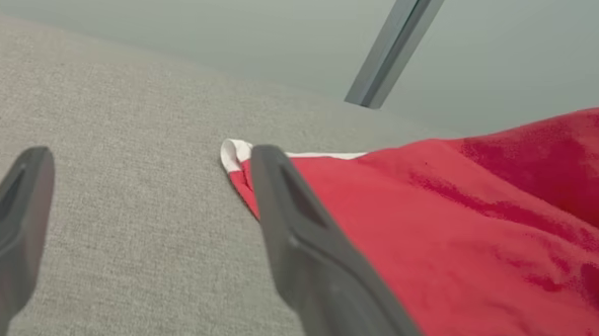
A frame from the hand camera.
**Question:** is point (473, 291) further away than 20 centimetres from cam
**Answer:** yes

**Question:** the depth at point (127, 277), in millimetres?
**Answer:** 213 millimetres

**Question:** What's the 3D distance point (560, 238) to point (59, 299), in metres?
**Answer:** 0.26 metres

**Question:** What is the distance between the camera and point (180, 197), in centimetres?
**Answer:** 27 centimetres

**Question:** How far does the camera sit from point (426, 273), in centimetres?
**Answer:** 26 centimetres

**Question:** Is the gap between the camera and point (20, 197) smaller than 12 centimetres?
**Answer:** yes

